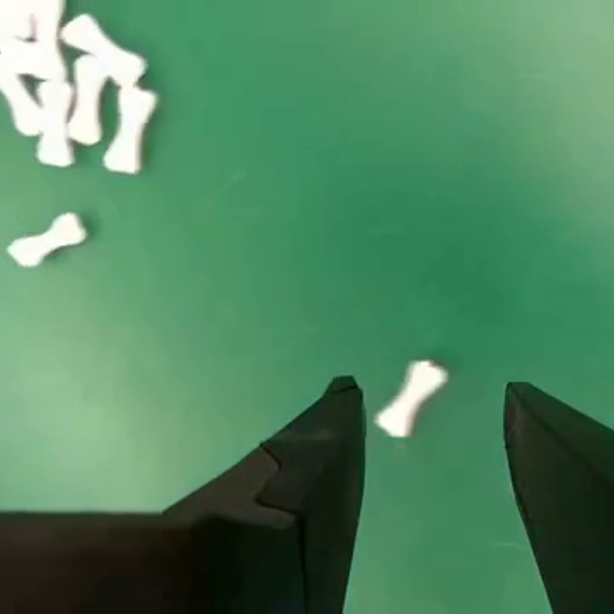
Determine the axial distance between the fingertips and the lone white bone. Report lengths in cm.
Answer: 6.4cm
